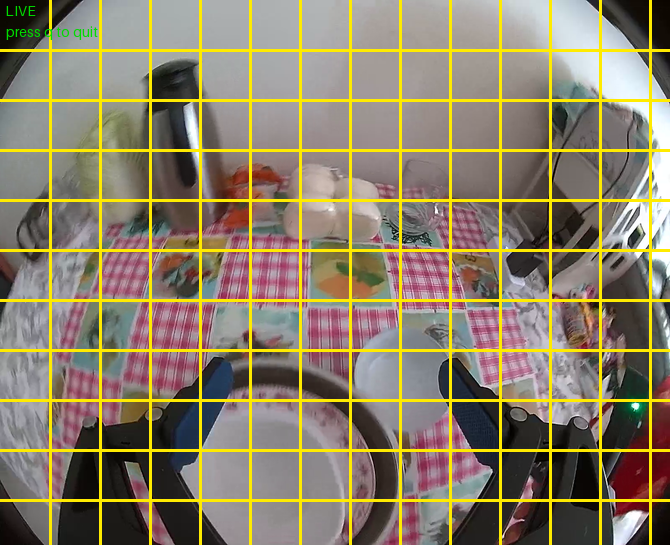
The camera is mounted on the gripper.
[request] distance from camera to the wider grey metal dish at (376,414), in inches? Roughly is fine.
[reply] 8 inches or so.
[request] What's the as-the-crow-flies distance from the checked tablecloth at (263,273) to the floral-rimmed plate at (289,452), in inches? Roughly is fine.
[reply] Somewhere around 9 inches.
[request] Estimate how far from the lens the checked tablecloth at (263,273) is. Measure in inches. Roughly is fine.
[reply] 14 inches from the camera.
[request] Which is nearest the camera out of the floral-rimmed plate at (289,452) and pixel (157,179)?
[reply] The floral-rimmed plate at (289,452), by the look of it.
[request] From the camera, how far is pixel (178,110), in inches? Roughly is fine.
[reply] 8 inches or so.
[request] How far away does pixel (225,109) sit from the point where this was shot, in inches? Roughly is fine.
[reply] Maybe 15 inches.
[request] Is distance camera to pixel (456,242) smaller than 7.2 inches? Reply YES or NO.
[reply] NO
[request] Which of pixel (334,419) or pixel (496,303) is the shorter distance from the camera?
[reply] The closer one is pixel (334,419).
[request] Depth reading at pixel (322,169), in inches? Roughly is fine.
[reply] Looks like 15 inches.
